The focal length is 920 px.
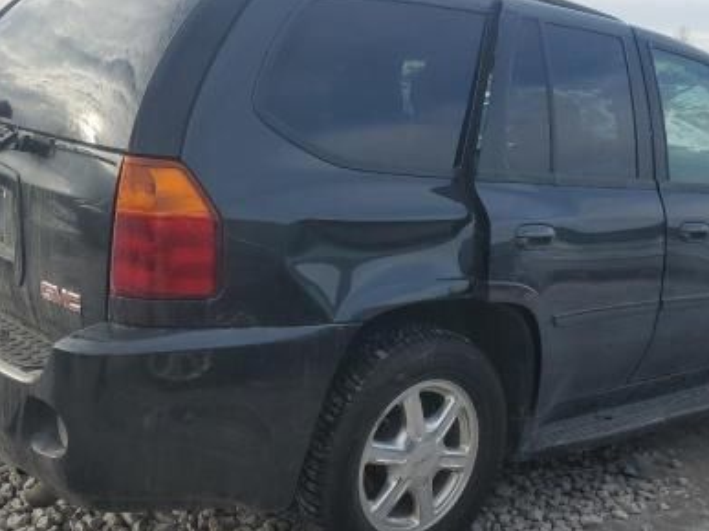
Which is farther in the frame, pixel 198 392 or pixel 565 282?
pixel 565 282

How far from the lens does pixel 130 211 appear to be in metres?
2.33

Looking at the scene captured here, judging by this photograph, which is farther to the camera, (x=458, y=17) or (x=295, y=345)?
(x=458, y=17)

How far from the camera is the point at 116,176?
236 cm

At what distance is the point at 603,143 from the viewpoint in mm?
3301

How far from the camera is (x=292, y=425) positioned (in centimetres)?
251

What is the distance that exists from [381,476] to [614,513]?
1.06 metres

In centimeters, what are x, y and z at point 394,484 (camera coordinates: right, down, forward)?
(12, 67, 281)

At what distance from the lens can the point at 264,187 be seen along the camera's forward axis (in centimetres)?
241

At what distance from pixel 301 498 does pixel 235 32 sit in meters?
1.32

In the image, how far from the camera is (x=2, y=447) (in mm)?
2582

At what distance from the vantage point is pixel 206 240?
7.64 feet

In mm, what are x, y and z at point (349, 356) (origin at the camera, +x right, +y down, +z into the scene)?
(-15, 261, 2651)

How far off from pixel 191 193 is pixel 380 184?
1.89 ft

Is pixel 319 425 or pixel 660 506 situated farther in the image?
pixel 660 506

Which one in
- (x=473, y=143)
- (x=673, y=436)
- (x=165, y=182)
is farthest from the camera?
(x=673, y=436)

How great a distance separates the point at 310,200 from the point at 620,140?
56.9 inches

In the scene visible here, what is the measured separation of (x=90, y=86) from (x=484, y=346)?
1.45 m

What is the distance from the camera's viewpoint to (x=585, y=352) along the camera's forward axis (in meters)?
3.22

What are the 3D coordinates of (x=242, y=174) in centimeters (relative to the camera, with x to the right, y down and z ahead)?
(-28, -23, 238)

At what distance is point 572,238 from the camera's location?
3.07m

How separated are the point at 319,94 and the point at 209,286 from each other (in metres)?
0.63

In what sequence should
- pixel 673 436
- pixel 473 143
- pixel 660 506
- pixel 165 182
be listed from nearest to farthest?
pixel 165 182 → pixel 473 143 → pixel 660 506 → pixel 673 436
